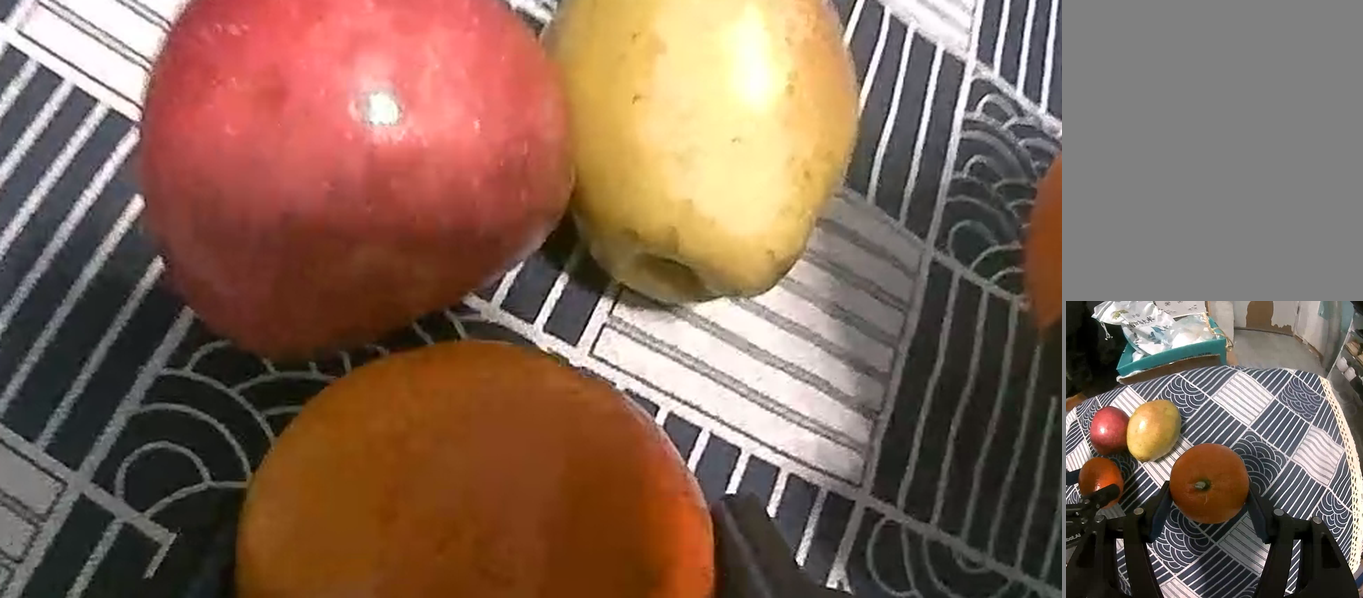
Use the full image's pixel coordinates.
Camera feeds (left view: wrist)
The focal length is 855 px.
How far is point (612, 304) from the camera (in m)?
0.18
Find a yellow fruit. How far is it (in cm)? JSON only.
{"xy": [702, 100], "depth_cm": 13.6}
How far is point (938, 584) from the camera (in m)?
0.17
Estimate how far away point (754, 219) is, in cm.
13.8
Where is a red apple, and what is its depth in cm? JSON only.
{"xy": [348, 136], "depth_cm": 11.1}
